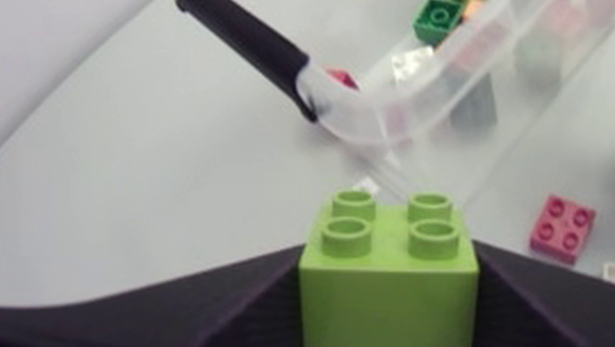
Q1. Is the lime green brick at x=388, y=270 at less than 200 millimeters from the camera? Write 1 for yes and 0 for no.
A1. 1

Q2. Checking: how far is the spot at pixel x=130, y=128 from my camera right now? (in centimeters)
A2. 48.2 centimeters

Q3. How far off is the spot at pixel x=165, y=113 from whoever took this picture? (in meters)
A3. 0.472 meters

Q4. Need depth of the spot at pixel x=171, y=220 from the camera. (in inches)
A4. 16.3 inches

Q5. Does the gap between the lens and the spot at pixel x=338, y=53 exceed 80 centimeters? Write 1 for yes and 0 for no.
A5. 0

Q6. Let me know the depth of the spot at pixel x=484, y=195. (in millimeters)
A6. 323 millimeters

